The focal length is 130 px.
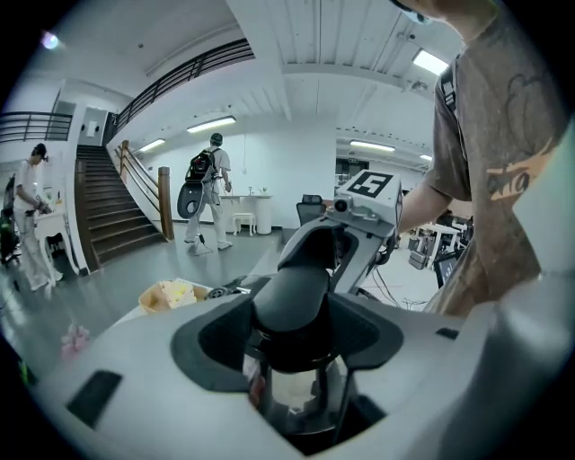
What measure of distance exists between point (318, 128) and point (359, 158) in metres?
2.278

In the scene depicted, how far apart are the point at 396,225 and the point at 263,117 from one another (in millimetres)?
3442

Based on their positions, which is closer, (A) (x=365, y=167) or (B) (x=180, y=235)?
(B) (x=180, y=235)

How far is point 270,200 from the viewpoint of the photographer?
257.0 cm

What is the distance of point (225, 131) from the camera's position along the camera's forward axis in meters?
2.617

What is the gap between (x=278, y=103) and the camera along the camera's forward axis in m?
2.090

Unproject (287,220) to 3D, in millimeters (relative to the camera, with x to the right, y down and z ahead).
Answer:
(-19, -167, 2944)

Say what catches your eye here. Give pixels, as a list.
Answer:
- stairs [109,216]

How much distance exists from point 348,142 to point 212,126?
3.393 metres

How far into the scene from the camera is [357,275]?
0.115 metres

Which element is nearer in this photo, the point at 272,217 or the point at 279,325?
the point at 279,325

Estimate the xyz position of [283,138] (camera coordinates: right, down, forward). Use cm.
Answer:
(-9.4, -189.2, 255.0)

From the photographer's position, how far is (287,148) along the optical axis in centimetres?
259.0

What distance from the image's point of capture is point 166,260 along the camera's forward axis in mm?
1388

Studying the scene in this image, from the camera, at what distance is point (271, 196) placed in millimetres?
2512

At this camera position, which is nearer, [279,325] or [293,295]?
[279,325]

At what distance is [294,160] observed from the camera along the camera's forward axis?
8.638 feet

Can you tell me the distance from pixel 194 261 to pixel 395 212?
75.05 inches
